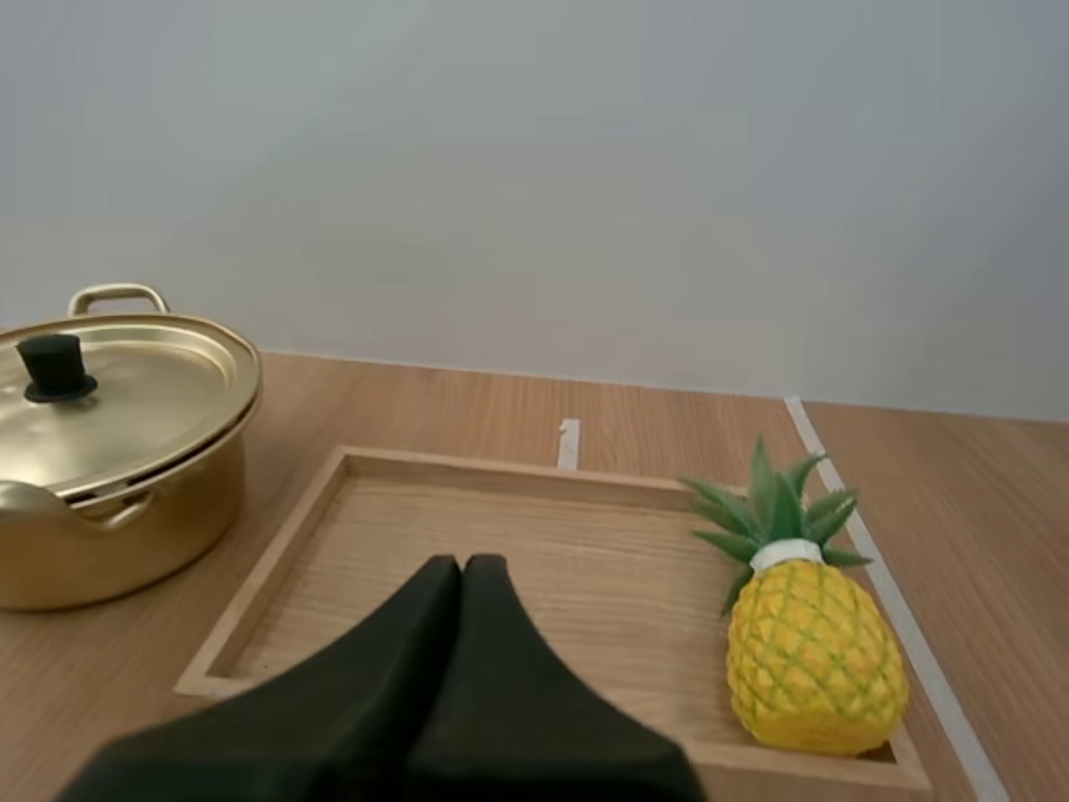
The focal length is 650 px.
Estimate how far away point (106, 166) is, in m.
0.445
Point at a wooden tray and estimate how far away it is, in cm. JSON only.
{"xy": [610, 572], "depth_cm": 31.1}
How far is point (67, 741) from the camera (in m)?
0.234
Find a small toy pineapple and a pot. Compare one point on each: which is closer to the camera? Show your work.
Small toy pineapple: at (819, 684), depth ≈ 20.5 cm
Pot: at (127, 410), depth ≈ 28.9 cm
Depths: 20.5 < 28.9
Answer: small toy pineapple
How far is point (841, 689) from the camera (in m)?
0.203
